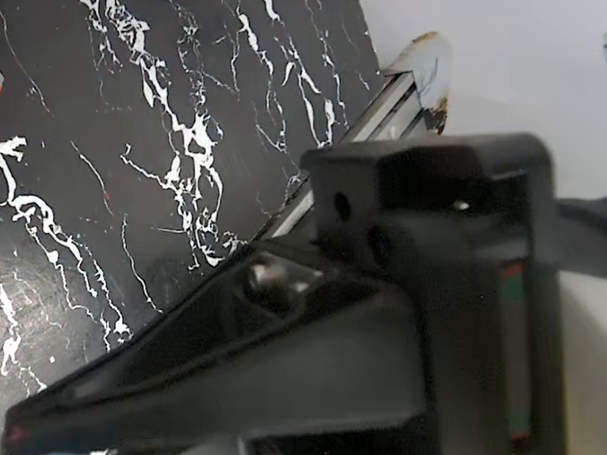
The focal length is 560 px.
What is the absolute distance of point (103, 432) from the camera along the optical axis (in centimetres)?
10.1

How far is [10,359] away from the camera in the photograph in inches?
11.48

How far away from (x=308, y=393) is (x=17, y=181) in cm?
25.2

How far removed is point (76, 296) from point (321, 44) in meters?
0.313

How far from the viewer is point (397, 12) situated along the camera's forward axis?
61.9cm

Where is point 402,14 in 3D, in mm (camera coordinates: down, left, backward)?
(-196, -86, -617)

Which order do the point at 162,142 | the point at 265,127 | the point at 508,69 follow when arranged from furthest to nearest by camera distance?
the point at 508,69, the point at 265,127, the point at 162,142

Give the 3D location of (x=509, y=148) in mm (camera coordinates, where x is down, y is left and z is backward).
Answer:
(-13, -33, -114)

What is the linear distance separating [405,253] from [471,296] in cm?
1.3

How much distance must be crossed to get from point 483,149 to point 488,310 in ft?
0.087

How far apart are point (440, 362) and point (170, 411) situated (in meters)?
0.048

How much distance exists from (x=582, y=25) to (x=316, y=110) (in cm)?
21.5

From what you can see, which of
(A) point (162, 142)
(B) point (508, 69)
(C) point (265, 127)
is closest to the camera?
(A) point (162, 142)

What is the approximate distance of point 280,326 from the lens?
11.0 cm

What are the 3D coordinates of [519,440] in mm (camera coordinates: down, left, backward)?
(37, -37, -121)

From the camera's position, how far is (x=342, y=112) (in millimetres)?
555

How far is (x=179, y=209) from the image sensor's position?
39.6cm

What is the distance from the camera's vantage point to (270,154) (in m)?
0.475

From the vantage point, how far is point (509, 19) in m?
0.578

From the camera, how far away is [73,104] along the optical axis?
1.062ft

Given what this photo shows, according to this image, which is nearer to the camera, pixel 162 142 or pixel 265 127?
pixel 162 142
